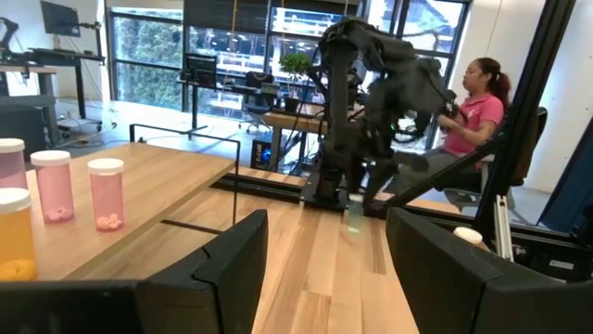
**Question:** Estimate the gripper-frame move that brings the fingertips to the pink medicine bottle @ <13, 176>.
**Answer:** 10.9 inches left; 1.8 inches down; 6.3 inches forward

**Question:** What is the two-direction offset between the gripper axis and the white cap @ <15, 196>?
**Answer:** 7.5 inches left; 1.0 inches down

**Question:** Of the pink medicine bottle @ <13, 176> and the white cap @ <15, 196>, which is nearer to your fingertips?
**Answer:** closer: the white cap

